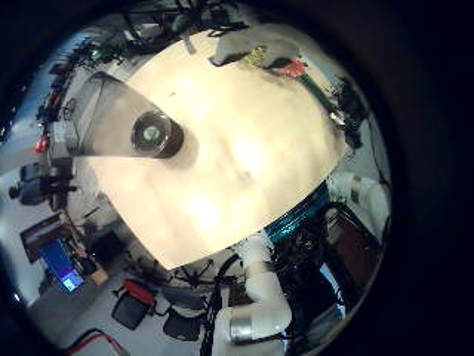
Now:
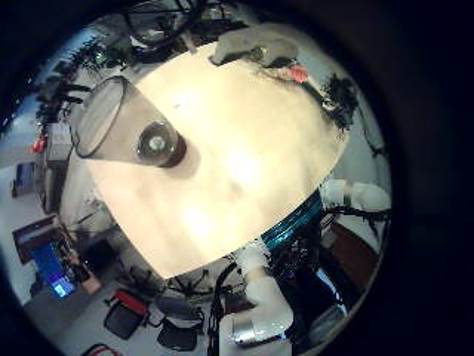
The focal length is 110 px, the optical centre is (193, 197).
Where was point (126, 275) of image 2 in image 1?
[134, 265]
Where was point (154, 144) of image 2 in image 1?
[149, 134]
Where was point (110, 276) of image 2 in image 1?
[118, 267]
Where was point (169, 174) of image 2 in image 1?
[168, 164]
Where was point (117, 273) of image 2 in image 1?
[125, 264]
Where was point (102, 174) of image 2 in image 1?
[104, 167]
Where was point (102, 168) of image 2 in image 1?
[104, 161]
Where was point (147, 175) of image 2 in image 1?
[147, 166]
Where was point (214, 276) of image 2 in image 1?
[218, 266]
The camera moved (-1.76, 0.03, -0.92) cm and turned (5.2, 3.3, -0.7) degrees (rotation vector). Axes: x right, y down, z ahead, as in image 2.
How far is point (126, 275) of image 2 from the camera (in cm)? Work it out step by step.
In image 1: (134, 265)
Lens distortion: too large to triangulate
Depth ≈ 154.4 cm
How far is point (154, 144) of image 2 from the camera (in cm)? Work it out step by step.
In image 1: (149, 134)
Lens distortion: too large to triangulate
Depth ≈ 16.8 cm
